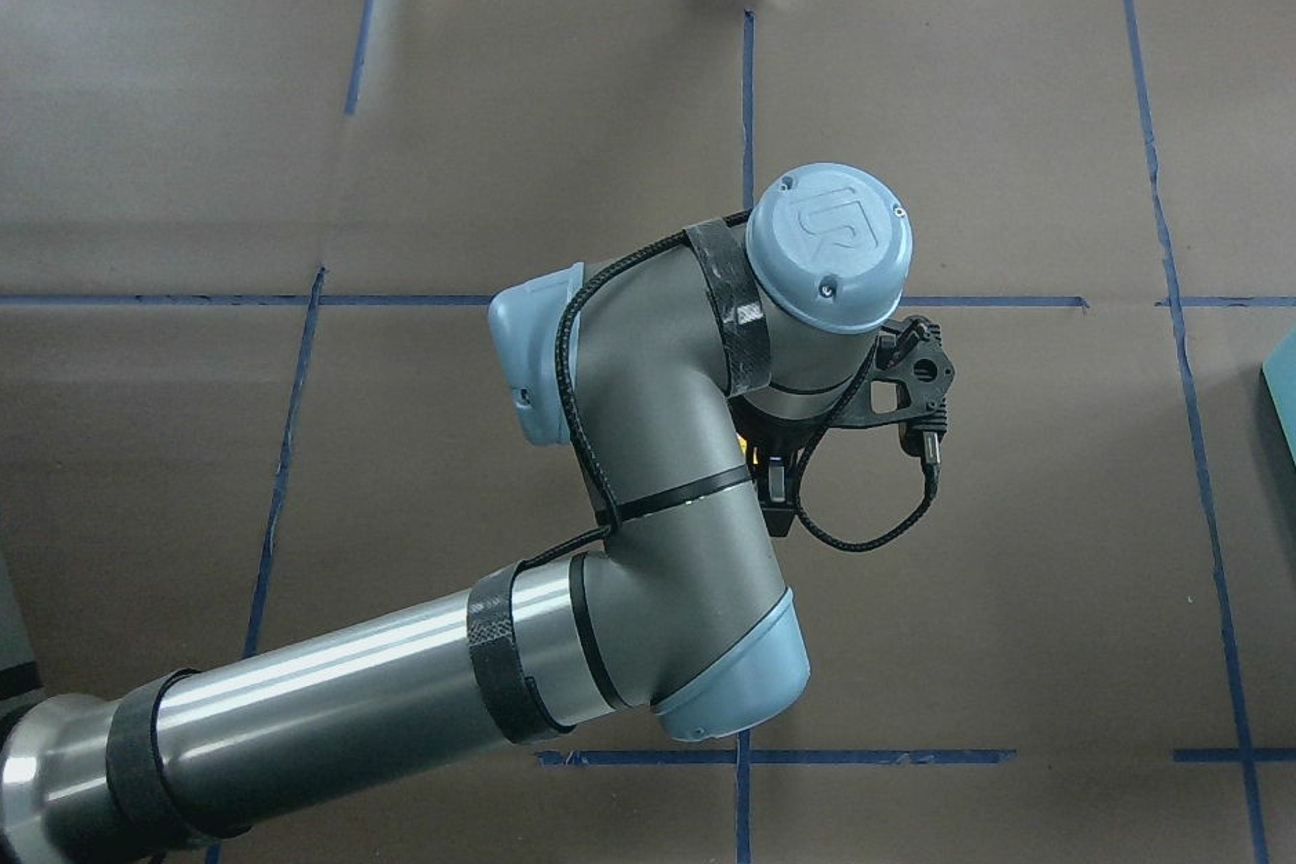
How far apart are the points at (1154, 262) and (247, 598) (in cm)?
85.7
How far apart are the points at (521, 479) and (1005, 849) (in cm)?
49.1
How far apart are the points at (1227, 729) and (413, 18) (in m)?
1.018
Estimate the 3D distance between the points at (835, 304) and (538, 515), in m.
0.480
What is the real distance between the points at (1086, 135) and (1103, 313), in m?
0.202
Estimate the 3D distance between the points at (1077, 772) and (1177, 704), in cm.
10.0
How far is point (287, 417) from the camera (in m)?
0.855
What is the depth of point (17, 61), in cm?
98.5
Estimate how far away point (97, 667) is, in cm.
77.5
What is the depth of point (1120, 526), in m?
0.826
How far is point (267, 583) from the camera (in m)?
0.800
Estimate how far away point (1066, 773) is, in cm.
75.6
